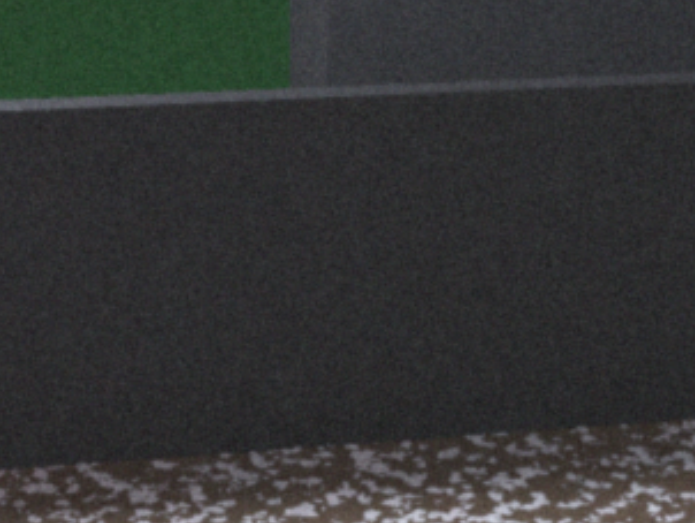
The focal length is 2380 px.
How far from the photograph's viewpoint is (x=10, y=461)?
57.70 inches

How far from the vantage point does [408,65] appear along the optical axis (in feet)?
6.762

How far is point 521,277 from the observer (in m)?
1.491

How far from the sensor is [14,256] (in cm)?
141.9

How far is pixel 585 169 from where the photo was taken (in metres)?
1.473
